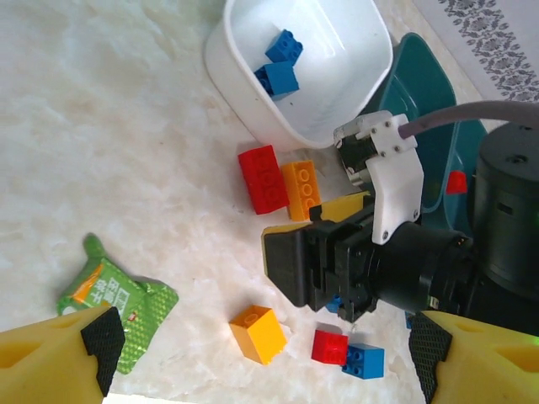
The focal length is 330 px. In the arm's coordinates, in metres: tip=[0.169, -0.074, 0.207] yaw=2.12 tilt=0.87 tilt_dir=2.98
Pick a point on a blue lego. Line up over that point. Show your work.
Blue lego: pixel (364, 358)
Spot straight below the gripper: (110, 284)
Offset right in the image ≈ 0.271 m
Offset up in the image ≈ -0.092 m
Image right, in the arm's axes = (cos(yaw), sin(yaw)) = (cos(2.12), sin(2.12)) = (-0.522, 0.853)
Image up, in the arm's axes = (-sin(yaw), cos(yaw)) = (-0.853, -0.522)
Move = offset right × image right + offset up × image up = 0.271 × (-0.522, 0.853) + (-0.092) × (-0.853, -0.522) = (-0.063, 0.279) m
Goal = tip + move = (0.169, -0.074) + (-0.063, 0.279) = (0.106, 0.205) m
Distance to move = √((-0.063)² + 0.279²) = 0.286 m
Lined up before the move (within 0.02 m)? 0.286 ≥ 0.02, so no
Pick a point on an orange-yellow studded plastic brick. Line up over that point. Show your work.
Orange-yellow studded plastic brick: pixel (257, 332)
Spot straight below the gripper: (110, 284)
Offset right in the image ≈ 0.121 m
Offset up in the image ≈ -0.045 m
Image right, in the arm's axes = (cos(yaw), sin(yaw)) = (cos(2.12), sin(2.12)) = (-0.522, 0.853)
Image up, in the arm's axes = (-sin(yaw), cos(yaw)) = (-0.853, -0.522)
Move = offset right × image right + offset up × image up = 0.121 × (-0.522, 0.853) + (-0.045) × (-0.853, -0.522) = (-0.025, 0.127) m
Goal = tip + move = (0.169, -0.074) + (-0.025, 0.127) = (0.144, 0.053) m
Distance to move = √((-0.025)² + 0.127²) = 0.129 m
Lined up before the move (within 0.02 m)? 0.129 ≥ 0.02, so no
